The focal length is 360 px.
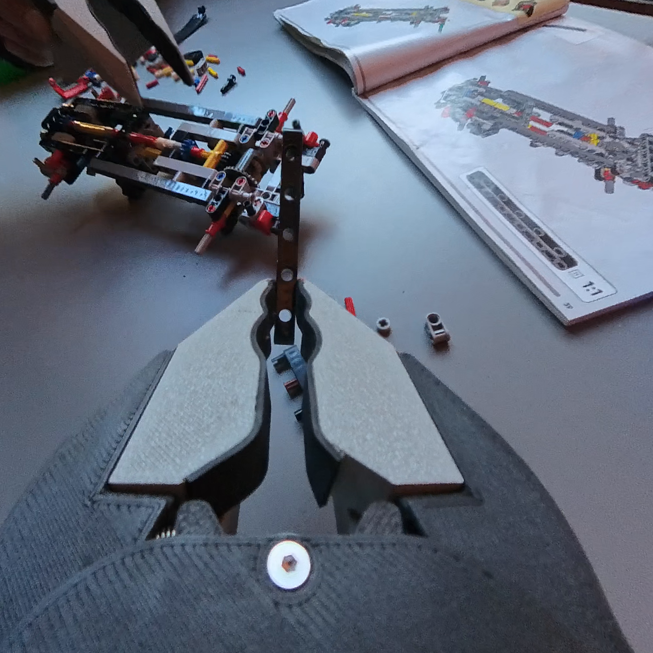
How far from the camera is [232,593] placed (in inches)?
1.83

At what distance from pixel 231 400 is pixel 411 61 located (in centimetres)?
34.6

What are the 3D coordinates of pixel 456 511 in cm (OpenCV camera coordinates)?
(2.1, 3.1, 6.4)

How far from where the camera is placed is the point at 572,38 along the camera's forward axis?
307 millimetres

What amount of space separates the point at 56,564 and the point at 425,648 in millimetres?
52

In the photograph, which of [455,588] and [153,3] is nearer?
[455,588]

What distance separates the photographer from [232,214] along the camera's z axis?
231mm

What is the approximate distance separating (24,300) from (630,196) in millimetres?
398

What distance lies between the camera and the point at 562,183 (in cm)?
22.9

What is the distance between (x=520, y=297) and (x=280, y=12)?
0.477m

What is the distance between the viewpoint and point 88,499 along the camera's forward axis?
5.8 centimetres

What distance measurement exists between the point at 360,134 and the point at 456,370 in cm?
21.2

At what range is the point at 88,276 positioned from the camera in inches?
9.82

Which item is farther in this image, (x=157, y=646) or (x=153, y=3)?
(x=153, y=3)

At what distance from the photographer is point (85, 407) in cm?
19.3

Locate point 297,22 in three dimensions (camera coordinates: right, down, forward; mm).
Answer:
(-37, -352, 404)

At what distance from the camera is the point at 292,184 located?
0.463 ft

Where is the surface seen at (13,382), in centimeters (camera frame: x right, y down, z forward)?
(-20.1, 3.5, 20.8)

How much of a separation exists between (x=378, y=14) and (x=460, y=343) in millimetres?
382

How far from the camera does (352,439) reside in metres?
0.074
